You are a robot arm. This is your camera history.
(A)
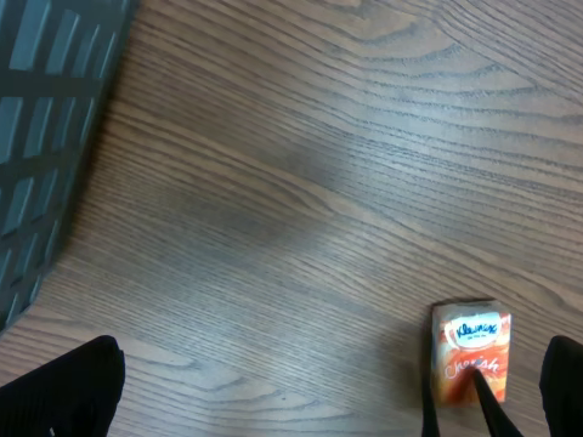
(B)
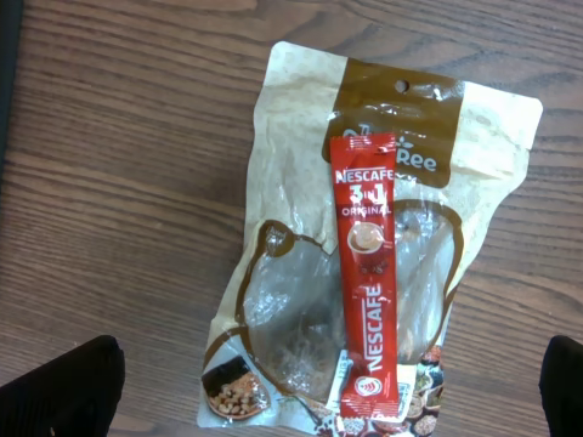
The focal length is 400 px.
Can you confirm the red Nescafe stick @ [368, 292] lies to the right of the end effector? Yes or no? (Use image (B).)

Yes

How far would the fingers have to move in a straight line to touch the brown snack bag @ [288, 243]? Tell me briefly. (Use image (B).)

13.2 cm in a straight line.

